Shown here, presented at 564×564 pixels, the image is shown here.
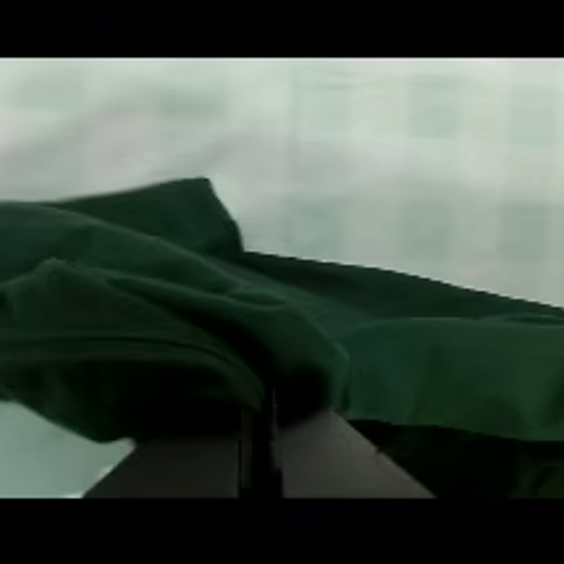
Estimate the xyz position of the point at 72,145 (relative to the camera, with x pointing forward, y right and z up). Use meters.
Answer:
(0.327, -0.109, 0.071)

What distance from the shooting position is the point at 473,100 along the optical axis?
0.413 meters

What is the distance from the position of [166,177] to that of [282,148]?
7.0cm

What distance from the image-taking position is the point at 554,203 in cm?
44.2

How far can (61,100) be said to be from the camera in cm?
32.4

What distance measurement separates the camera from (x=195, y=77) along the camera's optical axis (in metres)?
0.349

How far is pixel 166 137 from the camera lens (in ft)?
1.129

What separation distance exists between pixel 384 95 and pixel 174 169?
14.0 centimetres

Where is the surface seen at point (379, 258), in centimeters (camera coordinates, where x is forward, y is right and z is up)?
(39.8, 6.1, 1.5)

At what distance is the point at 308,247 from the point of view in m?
0.379

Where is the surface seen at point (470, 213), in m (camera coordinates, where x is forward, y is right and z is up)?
(0.419, 0.124, 0.045)

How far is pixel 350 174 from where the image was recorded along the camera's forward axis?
38.5cm

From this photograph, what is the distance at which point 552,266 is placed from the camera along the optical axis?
0.448 meters

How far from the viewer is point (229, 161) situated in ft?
1.174

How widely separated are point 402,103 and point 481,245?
0.356 feet

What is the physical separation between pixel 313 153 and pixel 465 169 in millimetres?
108

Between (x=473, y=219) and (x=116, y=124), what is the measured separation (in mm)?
235

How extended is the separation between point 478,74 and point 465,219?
9.4cm
